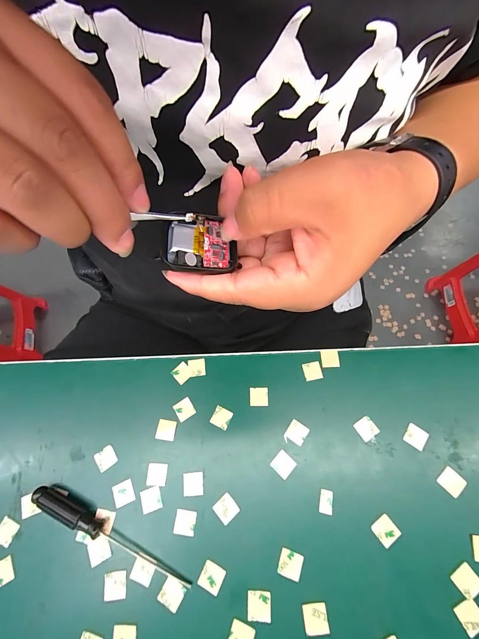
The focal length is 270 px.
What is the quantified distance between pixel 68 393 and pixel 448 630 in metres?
0.33

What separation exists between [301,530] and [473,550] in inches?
4.70

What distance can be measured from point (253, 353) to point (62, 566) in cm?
21.4

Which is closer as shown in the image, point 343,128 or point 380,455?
point 343,128

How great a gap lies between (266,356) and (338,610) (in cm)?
18.0

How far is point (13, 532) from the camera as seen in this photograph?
20.6cm

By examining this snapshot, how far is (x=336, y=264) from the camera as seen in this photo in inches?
5.32

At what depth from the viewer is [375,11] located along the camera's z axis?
123mm

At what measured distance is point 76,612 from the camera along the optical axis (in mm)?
188

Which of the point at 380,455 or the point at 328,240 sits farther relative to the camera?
the point at 380,455

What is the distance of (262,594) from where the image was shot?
0.19 m

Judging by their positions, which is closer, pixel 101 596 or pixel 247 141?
pixel 247 141

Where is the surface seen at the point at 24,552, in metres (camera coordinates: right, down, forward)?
(-0.161, 0.174, 0.202)

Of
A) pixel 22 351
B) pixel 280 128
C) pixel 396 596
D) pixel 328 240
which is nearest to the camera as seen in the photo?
pixel 328 240

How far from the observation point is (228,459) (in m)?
0.22

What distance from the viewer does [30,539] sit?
8.07 inches

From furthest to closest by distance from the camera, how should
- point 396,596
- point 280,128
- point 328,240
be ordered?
point 396,596 > point 280,128 > point 328,240

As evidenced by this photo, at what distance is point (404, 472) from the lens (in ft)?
0.69

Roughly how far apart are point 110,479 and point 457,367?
30.5 cm

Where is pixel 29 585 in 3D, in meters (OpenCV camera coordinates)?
(-0.151, 0.191, 0.194)

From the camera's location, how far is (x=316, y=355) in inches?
9.69

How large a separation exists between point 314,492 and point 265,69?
0.895ft

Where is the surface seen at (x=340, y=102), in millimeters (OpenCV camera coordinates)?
(57, -122, 152)
